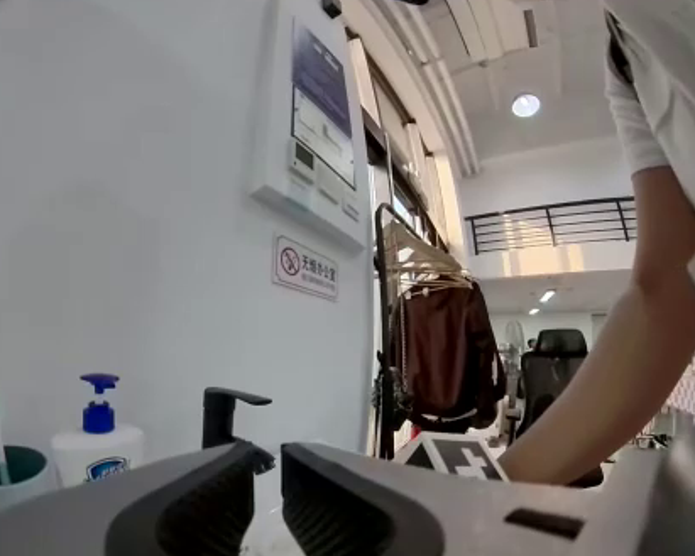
Prompt: What is the depth value of the spot at pixel x=494, y=419? Report lengths in cm.
Response: It's about 120.9 centimetres away.

Prompt: Is the spot at pixel x=474, y=139 more remote from the camera than the spot at pixel x=229, y=531?
Response: Yes

Prompt: is the spot at pixel x=403, y=315 behind the spot at pixel x=247, y=225 depth-wise
Response: Yes

Prompt: Estimate depth: the spot at pixel x=386, y=457. Report lengths in cm.
Response: Looks like 67.7 centimetres.

Prompt: Say whether the spot at pixel x=377, y=327 is located less than 38 centimetres from the camera that shot this.
Response: No

Prompt: How far off is the spot at pixel x=403, y=315 from the spot at pixel x=377, y=327? Report lengths in cm.
Response: Estimated: 69.7 centimetres.

